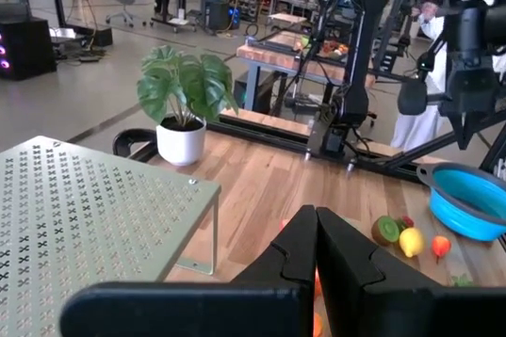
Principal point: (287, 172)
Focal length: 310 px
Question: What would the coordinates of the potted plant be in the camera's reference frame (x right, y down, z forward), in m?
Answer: (-0.166, -0.144, 0.499)

